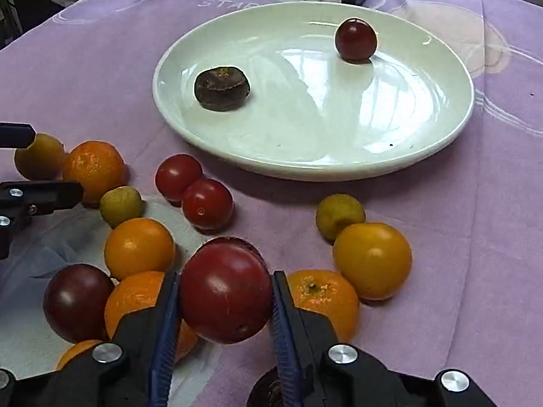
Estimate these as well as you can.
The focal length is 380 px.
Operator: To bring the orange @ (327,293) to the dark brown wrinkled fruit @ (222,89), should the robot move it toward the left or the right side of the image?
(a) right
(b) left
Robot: (b)
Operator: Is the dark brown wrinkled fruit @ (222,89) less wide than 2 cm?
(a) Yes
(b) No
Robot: (b)
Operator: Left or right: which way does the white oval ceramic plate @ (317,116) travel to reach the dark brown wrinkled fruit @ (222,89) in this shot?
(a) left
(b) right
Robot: (a)
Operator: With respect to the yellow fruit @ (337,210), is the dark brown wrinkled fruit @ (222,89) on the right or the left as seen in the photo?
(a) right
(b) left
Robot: (b)
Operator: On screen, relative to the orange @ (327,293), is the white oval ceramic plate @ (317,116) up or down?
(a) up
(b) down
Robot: (a)
